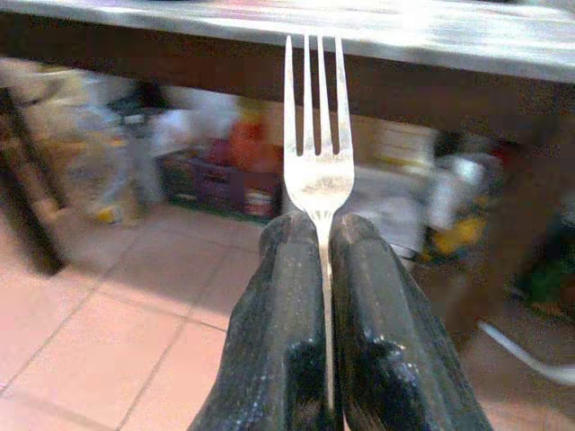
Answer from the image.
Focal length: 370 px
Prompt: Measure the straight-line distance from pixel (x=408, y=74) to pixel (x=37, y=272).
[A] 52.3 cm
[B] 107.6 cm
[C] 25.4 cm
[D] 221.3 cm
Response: [B] 107.6 cm

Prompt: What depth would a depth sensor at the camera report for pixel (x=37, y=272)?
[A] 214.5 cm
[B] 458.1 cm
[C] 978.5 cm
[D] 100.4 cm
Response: [D] 100.4 cm

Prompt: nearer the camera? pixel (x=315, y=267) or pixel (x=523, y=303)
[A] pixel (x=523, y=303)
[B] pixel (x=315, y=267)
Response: [B] pixel (x=315, y=267)

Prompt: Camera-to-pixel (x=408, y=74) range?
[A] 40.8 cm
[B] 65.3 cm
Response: [A] 40.8 cm

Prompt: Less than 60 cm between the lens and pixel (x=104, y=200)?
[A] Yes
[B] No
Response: [B] No

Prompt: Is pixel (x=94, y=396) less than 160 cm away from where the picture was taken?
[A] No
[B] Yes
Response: [B] Yes

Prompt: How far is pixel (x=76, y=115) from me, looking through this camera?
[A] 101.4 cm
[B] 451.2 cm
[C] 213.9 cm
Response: [A] 101.4 cm

